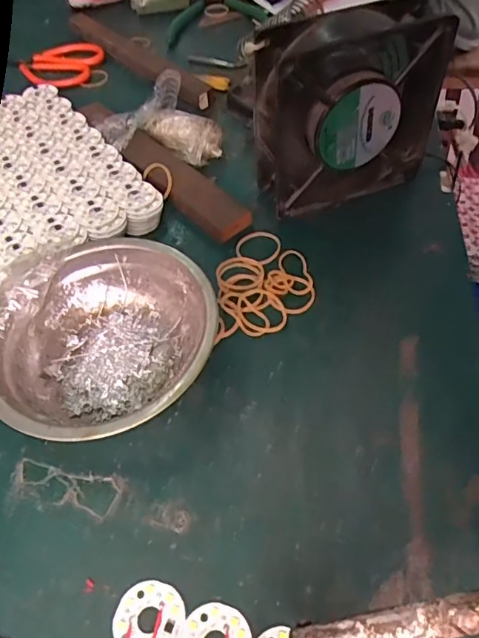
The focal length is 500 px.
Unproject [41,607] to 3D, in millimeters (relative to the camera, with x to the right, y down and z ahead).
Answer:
(-89, 130, 226)

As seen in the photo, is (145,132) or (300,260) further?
(145,132)

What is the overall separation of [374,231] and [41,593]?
297 mm

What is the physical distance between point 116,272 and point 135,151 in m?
0.14

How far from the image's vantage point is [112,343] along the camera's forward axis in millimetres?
308

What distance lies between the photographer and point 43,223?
1.174 ft

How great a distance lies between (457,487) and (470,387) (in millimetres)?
60

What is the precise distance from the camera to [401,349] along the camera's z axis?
12.00 inches

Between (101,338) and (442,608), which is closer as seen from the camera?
(442,608)

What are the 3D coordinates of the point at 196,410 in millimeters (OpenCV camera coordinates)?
(-24, 52, 285)

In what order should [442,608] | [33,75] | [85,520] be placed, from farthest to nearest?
[33,75]
[85,520]
[442,608]

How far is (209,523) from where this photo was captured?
245 mm

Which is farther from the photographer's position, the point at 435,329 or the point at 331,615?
the point at 435,329

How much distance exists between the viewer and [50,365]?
301 millimetres

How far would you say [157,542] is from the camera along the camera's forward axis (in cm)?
24.2

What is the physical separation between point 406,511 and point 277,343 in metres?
0.12

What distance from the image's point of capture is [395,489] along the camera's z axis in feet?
0.83

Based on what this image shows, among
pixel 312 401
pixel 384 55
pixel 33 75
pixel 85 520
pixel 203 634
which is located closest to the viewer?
pixel 203 634

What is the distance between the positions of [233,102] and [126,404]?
1.015ft

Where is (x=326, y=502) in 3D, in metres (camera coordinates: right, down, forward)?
(0.044, 0.092, 0.252)

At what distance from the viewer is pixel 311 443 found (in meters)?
0.27

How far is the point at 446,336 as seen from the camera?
1.017 feet

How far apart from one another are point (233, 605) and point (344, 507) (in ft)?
0.23
